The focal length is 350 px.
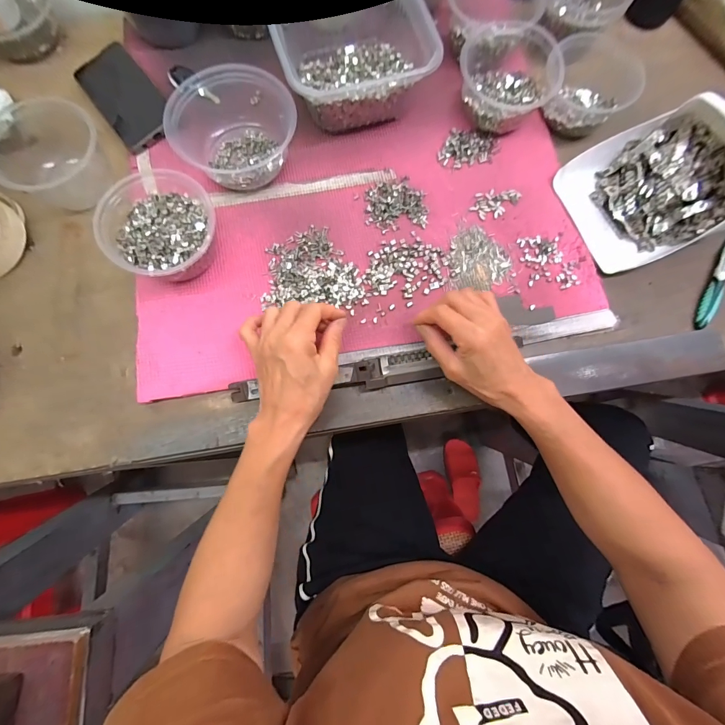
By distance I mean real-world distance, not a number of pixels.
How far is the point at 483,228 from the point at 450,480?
78.2 cm

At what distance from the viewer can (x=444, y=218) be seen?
0.424 meters

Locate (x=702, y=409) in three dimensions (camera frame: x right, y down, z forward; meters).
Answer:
(0.707, 0.100, 0.722)

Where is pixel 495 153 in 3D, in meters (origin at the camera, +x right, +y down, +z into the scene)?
(0.168, -0.263, 0.447)

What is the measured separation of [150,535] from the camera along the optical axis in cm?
95.0

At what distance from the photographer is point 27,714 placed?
339 mm

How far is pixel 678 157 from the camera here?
39.8cm

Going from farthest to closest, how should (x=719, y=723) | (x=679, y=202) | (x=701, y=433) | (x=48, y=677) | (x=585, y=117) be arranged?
(x=701, y=433) > (x=585, y=117) > (x=679, y=202) > (x=48, y=677) > (x=719, y=723)

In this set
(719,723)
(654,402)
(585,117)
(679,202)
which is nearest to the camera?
(719,723)

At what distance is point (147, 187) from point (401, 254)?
0.318 m

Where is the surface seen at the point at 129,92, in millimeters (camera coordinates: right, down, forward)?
(-378, -437, 585)

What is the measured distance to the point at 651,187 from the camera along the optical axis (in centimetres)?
40.9

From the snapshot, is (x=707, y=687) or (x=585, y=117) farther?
(x=585, y=117)

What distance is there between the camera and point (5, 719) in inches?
12.90

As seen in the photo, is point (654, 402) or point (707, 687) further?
point (654, 402)

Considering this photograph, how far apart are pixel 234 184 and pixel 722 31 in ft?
2.334

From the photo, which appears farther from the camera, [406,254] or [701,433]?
[701,433]

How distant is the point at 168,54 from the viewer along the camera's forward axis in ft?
1.518

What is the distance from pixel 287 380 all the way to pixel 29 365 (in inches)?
11.90

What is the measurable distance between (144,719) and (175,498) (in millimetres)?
742

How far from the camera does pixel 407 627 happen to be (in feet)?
0.911

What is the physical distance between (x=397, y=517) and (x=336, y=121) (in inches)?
22.44

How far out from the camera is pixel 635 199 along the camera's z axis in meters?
0.416
